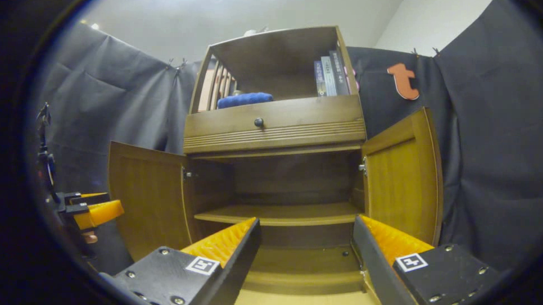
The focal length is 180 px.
measured distance the brown wooden shoe cabinet at (274,126) to pixel (258,171): 441 mm.
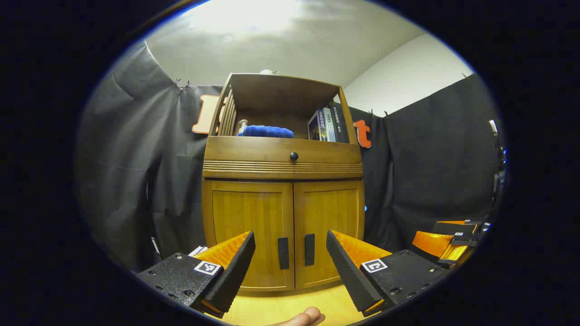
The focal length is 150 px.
measured distance pixel (182,159) to the shoe cabinet at (283,194): 634 mm.
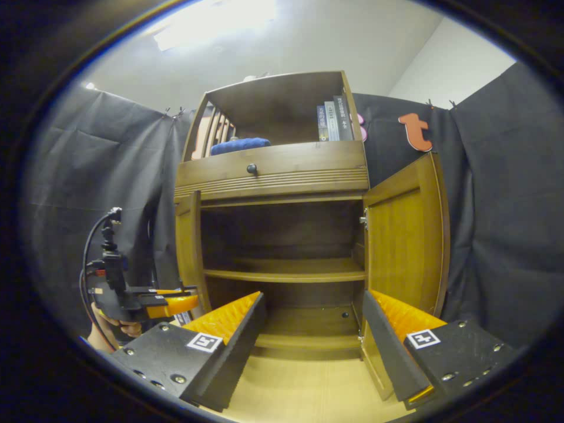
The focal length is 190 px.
measured distance the blue cloth at (240,145) to the wooden shoe cabinet at (282,177): 195 mm.
